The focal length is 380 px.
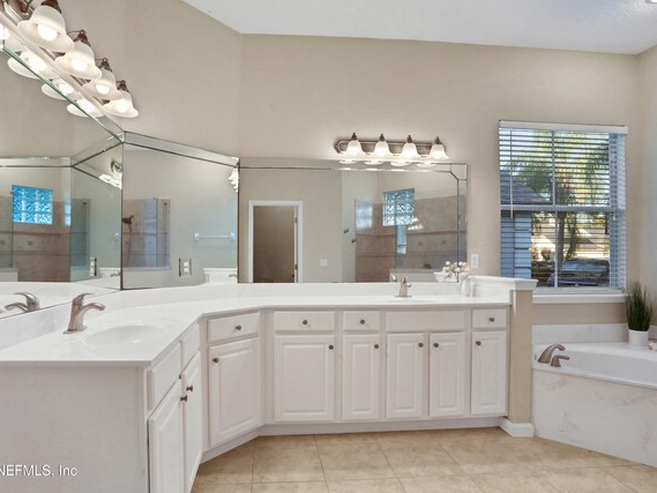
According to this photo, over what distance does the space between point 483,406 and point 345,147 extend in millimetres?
2048

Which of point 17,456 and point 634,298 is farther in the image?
point 634,298

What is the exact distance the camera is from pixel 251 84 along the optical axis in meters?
2.79

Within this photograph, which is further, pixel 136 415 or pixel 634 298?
pixel 634 298

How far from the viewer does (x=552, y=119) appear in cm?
314

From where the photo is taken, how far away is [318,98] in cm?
287

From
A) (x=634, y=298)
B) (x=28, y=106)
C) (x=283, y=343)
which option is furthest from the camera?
(x=634, y=298)

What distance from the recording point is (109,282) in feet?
6.70

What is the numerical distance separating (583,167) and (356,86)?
79.8 inches

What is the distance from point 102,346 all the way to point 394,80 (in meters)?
2.69

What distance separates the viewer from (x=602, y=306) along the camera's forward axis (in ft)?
10.4

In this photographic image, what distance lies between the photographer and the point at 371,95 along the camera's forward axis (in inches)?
116

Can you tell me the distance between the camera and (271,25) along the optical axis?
271 cm

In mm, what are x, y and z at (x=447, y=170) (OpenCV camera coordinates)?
(940, -604, 3003)

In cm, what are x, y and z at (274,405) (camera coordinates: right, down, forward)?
(-34, 99, 231)

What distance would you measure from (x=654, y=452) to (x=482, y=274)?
141cm

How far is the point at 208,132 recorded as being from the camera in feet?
8.63

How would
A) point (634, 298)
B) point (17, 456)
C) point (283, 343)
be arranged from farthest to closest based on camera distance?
point (634, 298) → point (283, 343) → point (17, 456)

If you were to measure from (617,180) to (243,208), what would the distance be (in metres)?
3.11

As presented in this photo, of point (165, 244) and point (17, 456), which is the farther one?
point (165, 244)

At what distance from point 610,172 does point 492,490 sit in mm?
2750

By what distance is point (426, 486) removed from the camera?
75.6 inches

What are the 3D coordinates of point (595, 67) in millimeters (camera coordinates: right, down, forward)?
(2209, -1485, 3176)
